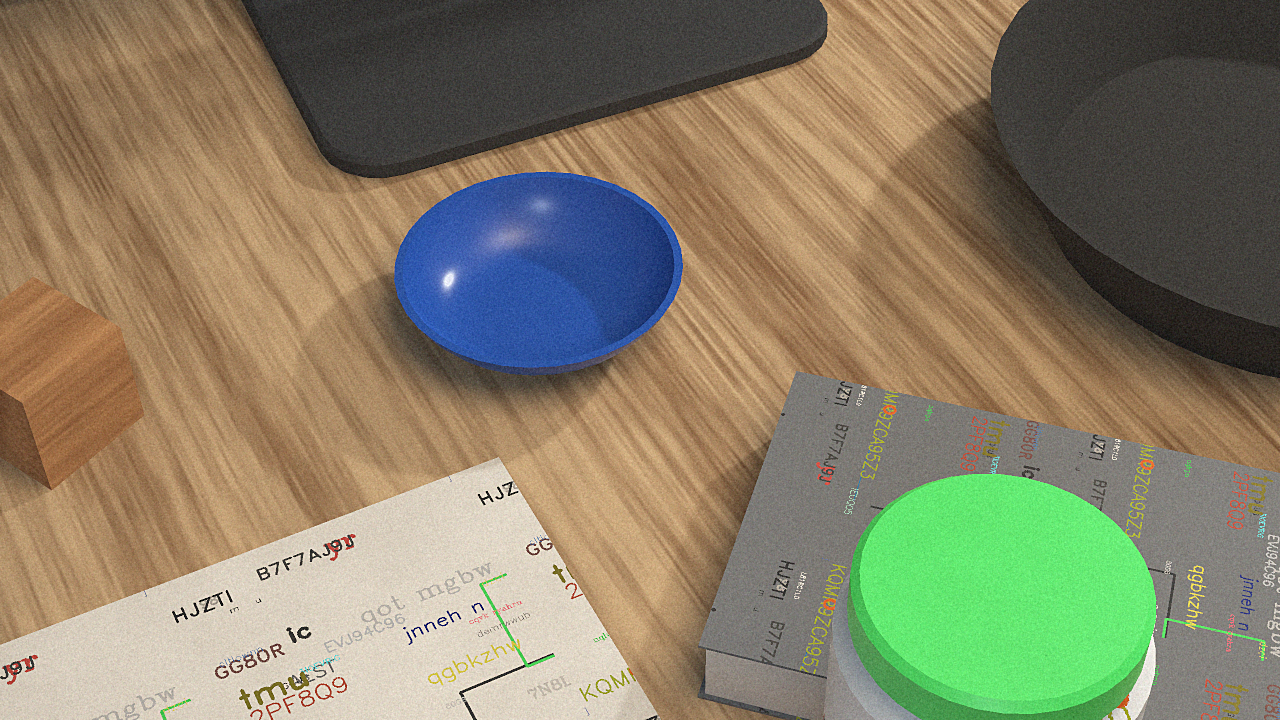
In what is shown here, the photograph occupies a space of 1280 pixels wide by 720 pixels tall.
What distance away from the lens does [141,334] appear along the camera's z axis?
2.343 feet

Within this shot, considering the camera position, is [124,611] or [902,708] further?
[124,611]

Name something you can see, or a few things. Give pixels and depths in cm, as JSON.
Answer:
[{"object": "bowl", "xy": [538, 272], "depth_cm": 72.9}]

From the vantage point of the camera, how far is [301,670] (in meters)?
0.610

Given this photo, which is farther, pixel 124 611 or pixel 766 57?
pixel 766 57

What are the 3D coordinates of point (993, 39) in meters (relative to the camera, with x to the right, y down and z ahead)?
(0.147, -0.134, 0.832)

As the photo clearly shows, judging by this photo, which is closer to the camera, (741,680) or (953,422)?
(741,680)

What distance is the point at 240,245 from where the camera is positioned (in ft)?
2.451

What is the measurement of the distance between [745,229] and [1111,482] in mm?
187

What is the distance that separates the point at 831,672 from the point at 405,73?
412 mm

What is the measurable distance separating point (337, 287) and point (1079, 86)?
30.4 centimetres

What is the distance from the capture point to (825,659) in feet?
1.899

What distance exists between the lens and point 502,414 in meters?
0.685

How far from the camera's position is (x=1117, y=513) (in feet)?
2.022

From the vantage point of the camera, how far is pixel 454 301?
716mm

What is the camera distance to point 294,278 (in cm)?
73.4

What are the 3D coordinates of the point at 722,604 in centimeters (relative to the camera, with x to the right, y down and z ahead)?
(2.5, 7.3, 59.3)

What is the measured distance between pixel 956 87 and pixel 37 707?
0.431m
